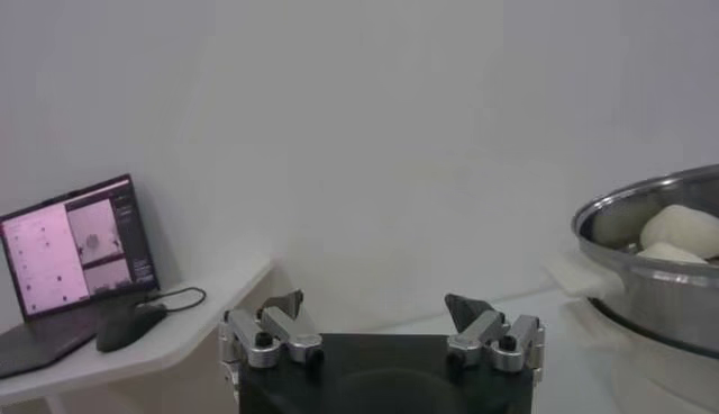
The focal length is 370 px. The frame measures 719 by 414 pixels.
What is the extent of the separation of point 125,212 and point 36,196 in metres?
0.247

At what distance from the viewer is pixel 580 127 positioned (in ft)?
2.128

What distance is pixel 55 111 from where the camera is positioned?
2.563 ft

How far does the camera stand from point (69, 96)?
0.770 m

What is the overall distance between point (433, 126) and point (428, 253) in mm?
242

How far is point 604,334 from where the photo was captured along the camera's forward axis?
0.348 m

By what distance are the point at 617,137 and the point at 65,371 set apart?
92.9 cm

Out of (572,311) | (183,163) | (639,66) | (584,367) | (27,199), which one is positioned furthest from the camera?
(27,199)

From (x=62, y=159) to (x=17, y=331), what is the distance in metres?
0.372

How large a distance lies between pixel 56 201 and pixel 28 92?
0.238 metres

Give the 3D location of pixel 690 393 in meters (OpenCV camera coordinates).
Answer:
(0.271, 0.152, 0.302)

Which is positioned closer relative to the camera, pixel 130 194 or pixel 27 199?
pixel 130 194

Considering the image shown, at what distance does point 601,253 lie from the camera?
1.102 ft

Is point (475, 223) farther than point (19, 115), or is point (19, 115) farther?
point (19, 115)

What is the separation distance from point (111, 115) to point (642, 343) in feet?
3.081

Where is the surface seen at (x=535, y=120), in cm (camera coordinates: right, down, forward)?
(31.1, -15.6, 65.7)

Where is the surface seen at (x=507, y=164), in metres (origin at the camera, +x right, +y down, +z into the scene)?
(0.268, -0.080, 0.677)

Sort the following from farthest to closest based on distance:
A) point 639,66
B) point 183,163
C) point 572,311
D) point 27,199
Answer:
point 27,199 > point 183,163 > point 639,66 > point 572,311

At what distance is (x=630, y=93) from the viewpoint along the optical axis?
2.057 feet

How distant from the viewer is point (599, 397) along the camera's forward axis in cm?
43.6

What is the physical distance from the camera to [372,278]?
2.443 ft

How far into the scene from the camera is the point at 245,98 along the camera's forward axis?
2.362 ft

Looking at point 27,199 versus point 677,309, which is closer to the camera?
point 677,309
